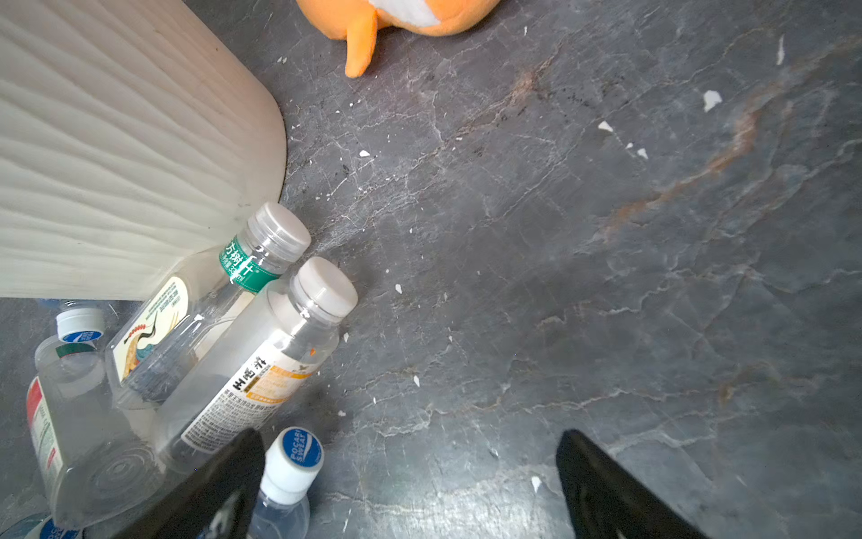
<question>With y measured downward from the top of the image, whose center has the higher y number, the orange plush shark or the white-labelled bottle at column 270, row 351?</question>
<answer>the white-labelled bottle</answer>
<question>Should the camera swing left or right to bring the white-labelled bottle at column 270, row 351 toward the centre of the view?</question>
<answer>left</answer>
<question>For a narrow frame that holds only half the photo, right or left, which half should go in so the white-labelled bottle at column 270, row 351 is excluded?</question>
<answer>right</answer>
